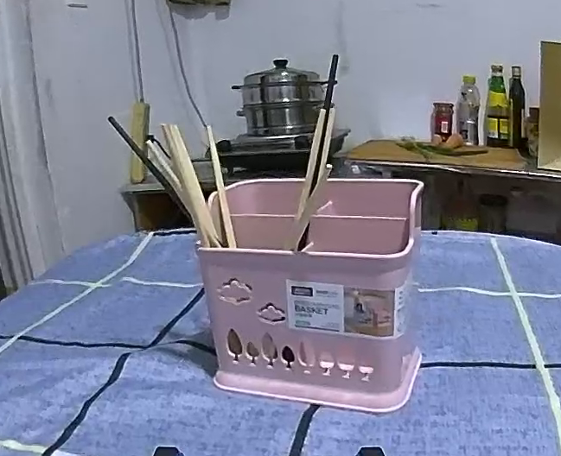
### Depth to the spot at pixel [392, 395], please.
340 mm.

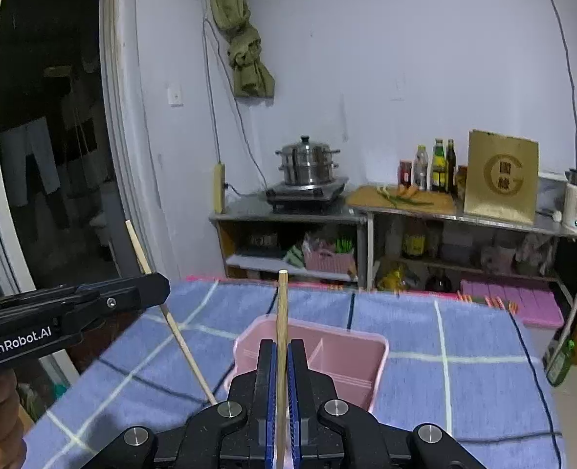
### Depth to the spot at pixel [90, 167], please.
2565 mm.

